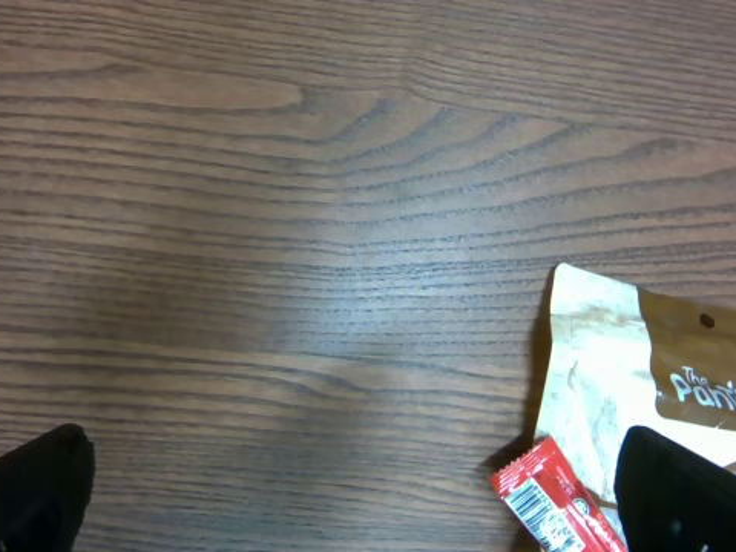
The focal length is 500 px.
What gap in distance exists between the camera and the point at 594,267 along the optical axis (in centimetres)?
24.4

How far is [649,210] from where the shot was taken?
0.250 metres

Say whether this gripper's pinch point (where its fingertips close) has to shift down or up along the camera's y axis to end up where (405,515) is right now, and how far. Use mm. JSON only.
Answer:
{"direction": "down", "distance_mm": 74}

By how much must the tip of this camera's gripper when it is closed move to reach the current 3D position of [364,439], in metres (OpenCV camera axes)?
(0.003, 0.039, 0.127)

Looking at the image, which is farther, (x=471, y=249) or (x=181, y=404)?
(x=471, y=249)

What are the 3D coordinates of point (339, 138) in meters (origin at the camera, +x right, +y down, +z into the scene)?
(-0.013, -0.063, 0.229)

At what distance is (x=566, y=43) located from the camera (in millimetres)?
249

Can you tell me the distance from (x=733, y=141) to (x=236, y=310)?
26.2 centimetres

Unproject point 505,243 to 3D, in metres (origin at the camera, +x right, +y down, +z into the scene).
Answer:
(0.064, -0.016, 0.238)

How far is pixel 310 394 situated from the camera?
22.0cm

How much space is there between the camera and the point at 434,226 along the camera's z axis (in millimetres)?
233

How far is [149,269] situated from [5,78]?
0.104 m

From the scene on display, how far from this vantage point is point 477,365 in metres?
0.232

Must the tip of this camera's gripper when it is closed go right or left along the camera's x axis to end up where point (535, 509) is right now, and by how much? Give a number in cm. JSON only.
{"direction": "right", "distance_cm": 7.5}

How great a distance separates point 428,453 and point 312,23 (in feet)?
0.673

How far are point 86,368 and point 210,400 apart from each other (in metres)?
0.054

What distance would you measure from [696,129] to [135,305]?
0.284 m

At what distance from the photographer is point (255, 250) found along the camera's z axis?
0.220m

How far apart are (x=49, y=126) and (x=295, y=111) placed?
107mm

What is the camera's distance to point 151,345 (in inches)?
8.32

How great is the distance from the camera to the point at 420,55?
9.35 inches

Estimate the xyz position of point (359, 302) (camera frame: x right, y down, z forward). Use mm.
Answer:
(-4, 12, 226)

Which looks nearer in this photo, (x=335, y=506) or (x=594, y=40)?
(x=335, y=506)

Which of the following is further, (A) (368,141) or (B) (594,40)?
(B) (594,40)

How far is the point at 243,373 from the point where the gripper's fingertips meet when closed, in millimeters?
132
